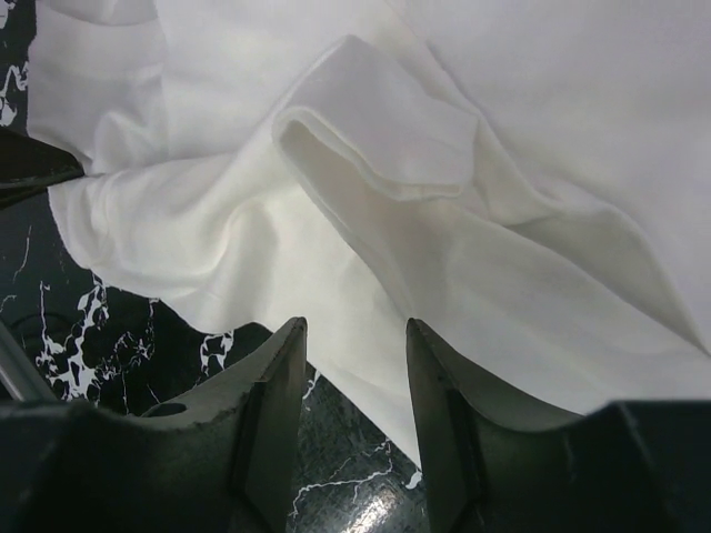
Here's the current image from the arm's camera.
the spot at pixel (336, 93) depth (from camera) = 0.119m
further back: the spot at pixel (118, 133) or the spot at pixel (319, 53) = the spot at pixel (118, 133)
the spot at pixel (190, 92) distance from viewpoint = 0.215m
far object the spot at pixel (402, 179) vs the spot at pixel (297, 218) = the spot at pixel (297, 218)
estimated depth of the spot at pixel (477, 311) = 0.164m
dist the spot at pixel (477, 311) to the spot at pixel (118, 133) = 0.213m
